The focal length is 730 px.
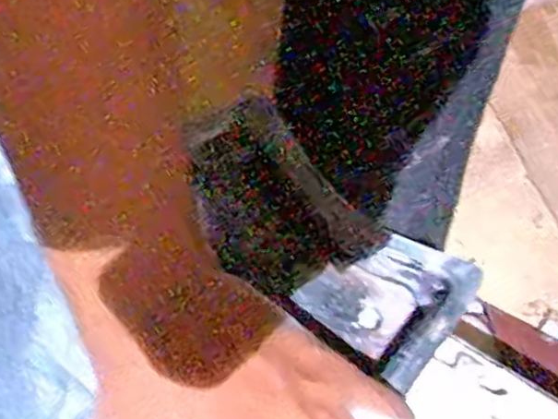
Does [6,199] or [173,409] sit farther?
[6,199]

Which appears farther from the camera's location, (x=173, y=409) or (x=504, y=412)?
(x=504, y=412)

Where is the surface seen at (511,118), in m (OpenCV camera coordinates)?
(0.277, -0.108, 0.852)

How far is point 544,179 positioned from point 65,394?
25.99 inches

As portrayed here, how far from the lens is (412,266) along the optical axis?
1.096 feet

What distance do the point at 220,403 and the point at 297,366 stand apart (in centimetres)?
3.4

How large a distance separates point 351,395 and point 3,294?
0.16 meters

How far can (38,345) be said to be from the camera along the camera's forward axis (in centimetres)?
32.0

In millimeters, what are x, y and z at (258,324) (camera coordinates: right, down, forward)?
(-8, 46, 295)

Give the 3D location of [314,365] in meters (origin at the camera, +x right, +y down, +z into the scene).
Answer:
(0.014, 0.063, 0.292)

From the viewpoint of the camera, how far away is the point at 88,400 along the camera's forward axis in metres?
0.31

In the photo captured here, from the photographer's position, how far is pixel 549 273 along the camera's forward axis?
79.0 centimetres

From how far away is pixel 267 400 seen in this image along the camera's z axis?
0.911 ft

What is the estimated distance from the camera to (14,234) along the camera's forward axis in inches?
13.21

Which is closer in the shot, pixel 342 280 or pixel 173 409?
pixel 173 409

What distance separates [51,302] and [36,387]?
36 millimetres

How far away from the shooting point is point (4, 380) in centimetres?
31.4

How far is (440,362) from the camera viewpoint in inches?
14.05

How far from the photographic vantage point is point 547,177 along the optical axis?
82.9 cm

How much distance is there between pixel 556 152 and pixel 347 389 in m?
0.64

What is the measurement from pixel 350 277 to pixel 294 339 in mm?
77
